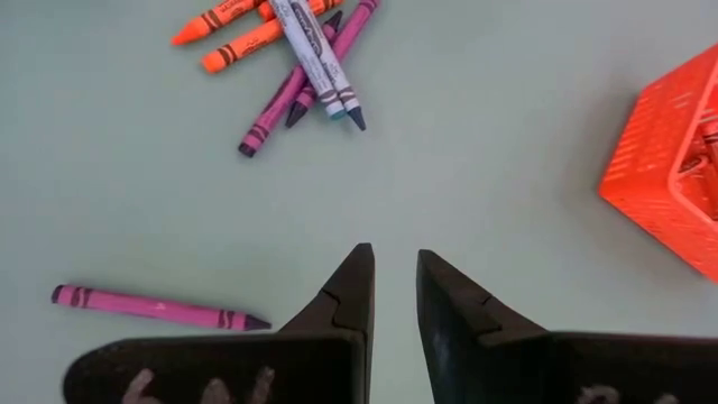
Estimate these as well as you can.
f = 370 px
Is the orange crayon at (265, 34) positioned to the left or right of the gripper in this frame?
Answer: Left.
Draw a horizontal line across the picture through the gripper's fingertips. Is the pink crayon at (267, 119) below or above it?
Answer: Above.
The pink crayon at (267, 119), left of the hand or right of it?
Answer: Left.
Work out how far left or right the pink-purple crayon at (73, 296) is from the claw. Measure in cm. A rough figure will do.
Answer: Left 14 centimeters.
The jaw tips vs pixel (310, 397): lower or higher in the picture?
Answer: Higher.
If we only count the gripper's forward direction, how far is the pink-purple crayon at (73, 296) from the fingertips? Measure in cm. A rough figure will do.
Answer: About 4 centimeters.
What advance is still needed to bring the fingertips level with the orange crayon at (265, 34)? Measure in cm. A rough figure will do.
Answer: About 10 centimeters.
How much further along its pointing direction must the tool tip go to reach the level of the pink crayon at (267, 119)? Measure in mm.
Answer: About 85 millimeters.
